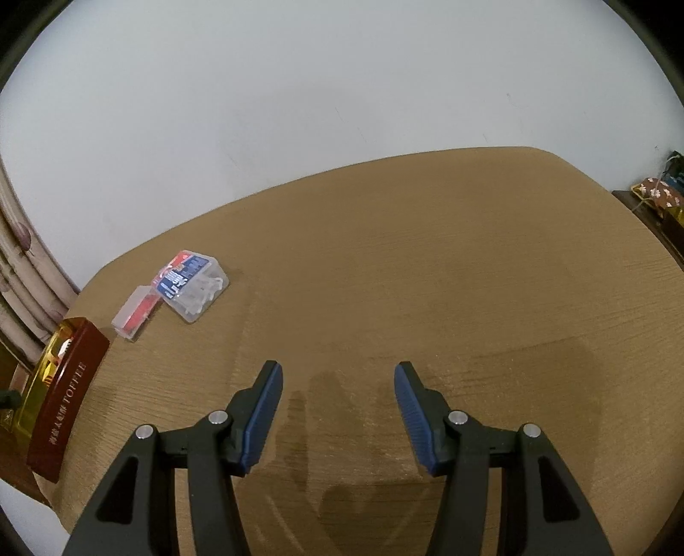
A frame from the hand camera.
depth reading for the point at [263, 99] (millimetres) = 343
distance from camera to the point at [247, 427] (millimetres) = 72
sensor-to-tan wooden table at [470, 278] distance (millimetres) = 177
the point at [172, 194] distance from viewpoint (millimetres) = 474
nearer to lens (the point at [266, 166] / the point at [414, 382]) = point at [414, 382]
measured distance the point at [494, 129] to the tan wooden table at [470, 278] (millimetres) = 388
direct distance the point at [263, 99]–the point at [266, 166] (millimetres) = 135
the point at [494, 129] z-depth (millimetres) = 348
